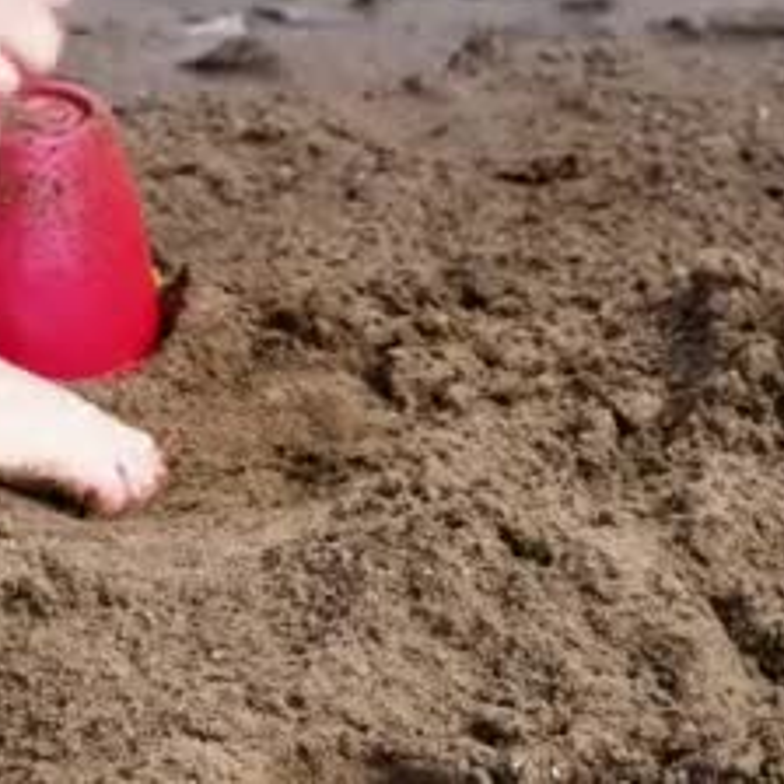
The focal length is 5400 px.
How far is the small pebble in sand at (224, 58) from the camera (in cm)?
235.0
